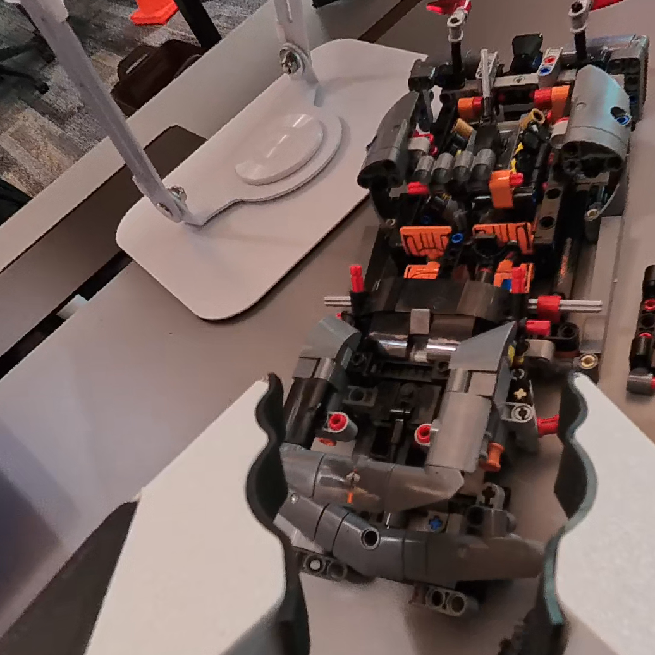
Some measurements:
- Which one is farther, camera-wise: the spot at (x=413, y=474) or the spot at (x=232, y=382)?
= spot at (x=232, y=382)
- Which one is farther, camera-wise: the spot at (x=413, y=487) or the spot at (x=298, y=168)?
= spot at (x=298, y=168)
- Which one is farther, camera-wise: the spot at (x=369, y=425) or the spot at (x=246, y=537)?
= spot at (x=369, y=425)
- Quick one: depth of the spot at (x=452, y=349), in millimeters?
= 174
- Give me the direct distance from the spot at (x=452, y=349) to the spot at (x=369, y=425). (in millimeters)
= 40
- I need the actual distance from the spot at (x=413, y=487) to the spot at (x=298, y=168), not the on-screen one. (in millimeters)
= 255
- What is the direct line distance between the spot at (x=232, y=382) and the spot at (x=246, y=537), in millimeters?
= 195
